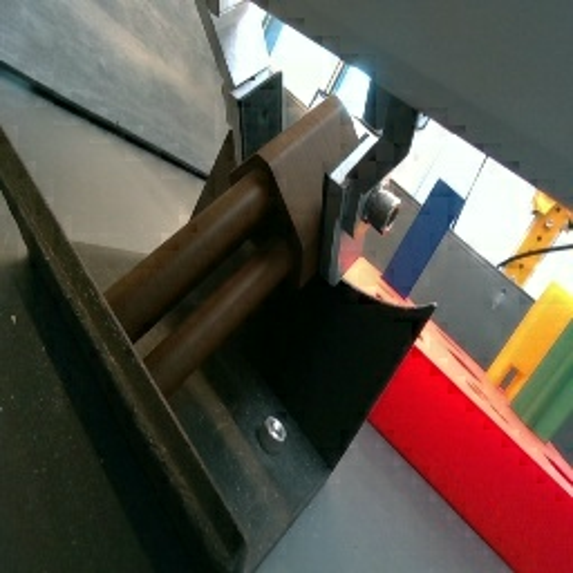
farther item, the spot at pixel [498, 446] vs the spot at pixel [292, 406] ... spot at pixel [498, 446]
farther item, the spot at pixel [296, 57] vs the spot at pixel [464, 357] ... spot at pixel [296, 57]
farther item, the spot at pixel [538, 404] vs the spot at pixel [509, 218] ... spot at pixel [509, 218]
